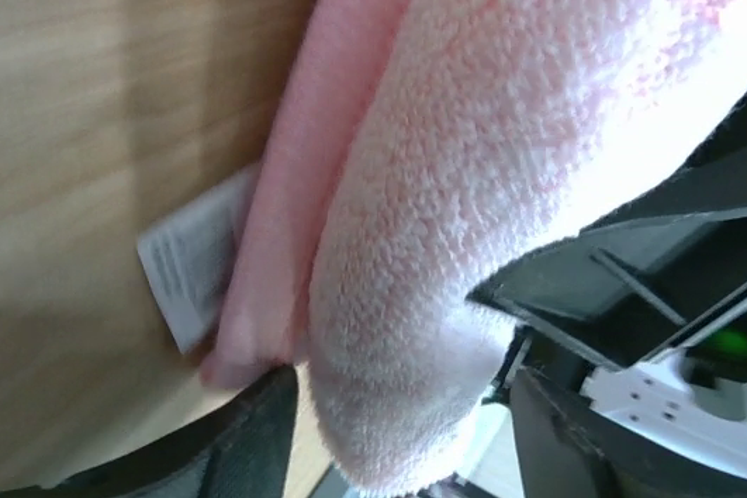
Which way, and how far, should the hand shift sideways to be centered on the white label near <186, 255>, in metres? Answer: left by 0.042
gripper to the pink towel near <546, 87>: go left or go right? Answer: right
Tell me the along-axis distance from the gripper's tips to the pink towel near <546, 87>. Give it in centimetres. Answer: 1.1
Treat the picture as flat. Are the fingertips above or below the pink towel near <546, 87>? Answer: below
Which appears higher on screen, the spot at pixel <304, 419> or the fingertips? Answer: the fingertips
